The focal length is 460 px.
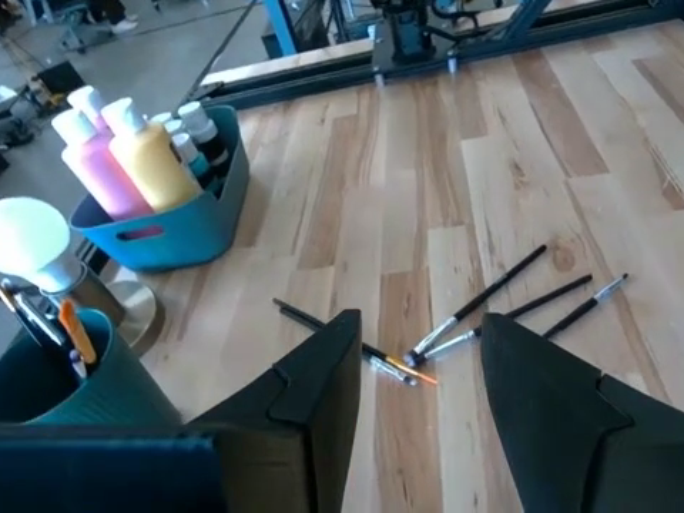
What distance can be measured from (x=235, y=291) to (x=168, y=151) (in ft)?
0.46

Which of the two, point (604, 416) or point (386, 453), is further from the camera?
point (386, 453)

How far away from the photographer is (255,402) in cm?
6.5

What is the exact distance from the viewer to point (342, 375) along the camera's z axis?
0.260 ft

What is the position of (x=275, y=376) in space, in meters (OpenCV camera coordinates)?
(-0.010, 0.019, 0.074)

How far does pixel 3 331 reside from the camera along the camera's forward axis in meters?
2.01

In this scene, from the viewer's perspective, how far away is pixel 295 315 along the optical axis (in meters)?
0.40

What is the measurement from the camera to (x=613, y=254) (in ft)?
1.14

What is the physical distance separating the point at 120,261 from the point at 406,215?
29.2cm

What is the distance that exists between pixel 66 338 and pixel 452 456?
0.855 ft

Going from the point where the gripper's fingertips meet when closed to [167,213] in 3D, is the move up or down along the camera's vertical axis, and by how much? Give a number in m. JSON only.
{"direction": "up", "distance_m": 0.059}

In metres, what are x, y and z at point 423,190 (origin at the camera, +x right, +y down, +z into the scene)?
(0.086, -0.069, 0.474)

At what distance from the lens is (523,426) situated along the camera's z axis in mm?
78

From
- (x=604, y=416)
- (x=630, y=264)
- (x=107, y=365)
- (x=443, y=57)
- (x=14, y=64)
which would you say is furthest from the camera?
(x=14, y=64)

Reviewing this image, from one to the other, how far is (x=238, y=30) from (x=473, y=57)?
3.82 meters

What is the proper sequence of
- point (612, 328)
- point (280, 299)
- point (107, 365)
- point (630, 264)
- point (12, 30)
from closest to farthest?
1. point (107, 365)
2. point (612, 328)
3. point (630, 264)
4. point (280, 299)
5. point (12, 30)

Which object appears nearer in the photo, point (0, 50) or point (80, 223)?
point (80, 223)

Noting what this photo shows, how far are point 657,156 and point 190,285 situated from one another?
46.9 centimetres

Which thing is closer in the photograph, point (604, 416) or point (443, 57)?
point (604, 416)

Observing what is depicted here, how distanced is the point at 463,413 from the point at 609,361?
0.10 m

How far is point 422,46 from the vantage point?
0.65 metres

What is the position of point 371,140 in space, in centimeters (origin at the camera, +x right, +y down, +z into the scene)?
(3.7, -14.4, 57.3)

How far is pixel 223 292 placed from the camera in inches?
17.72

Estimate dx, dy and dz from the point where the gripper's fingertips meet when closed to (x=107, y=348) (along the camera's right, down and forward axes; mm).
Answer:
(-157, 34, 174)

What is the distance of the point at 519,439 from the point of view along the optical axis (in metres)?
0.08

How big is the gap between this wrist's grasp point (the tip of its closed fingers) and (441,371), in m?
0.23

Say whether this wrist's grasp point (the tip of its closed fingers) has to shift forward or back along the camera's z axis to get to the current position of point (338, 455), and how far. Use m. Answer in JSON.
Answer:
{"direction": "back", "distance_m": 0.030}
